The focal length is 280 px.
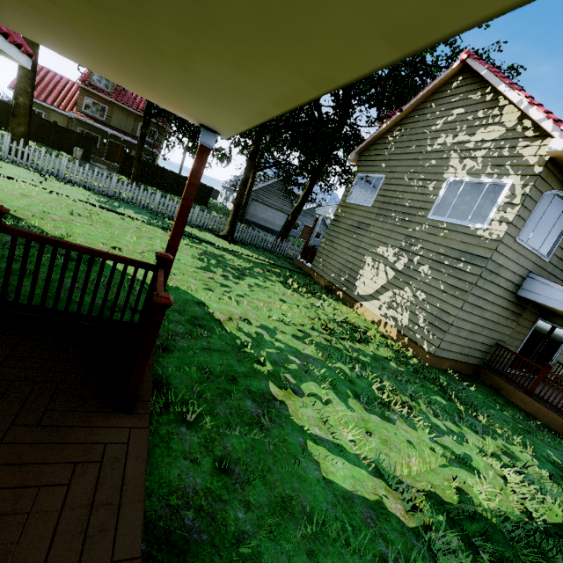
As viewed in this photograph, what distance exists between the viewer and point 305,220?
134 ft

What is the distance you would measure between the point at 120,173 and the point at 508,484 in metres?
32.4

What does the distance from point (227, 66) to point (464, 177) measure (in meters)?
9.59

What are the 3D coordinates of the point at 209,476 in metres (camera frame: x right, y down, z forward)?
(-0.63, 1.72, 2.48)

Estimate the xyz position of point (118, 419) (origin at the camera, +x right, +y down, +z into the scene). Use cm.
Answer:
(-127, 108, 220)

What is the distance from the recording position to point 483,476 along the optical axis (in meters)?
4.13

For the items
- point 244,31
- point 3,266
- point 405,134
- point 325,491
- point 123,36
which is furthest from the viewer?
point 405,134

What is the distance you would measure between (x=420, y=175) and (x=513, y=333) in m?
6.20

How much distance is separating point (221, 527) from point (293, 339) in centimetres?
406

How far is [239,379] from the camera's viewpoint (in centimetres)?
398

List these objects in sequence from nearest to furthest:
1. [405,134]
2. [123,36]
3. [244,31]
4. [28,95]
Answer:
1. [244,31]
2. [123,36]
3. [405,134]
4. [28,95]

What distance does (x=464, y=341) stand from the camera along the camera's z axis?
838 cm

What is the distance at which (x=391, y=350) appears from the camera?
25.9ft

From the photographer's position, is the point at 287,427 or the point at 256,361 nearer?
the point at 287,427

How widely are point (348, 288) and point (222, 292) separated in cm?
652

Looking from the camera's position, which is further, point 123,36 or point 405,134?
point 405,134

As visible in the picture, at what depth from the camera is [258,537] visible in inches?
85.1

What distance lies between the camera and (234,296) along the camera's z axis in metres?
7.12

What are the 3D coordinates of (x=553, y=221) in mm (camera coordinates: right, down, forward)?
(7654, -1694, 7914)

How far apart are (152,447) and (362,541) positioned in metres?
2.04

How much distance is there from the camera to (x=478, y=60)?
9102 millimetres

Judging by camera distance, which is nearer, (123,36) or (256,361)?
(123,36)

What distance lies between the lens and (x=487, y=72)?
8.59m
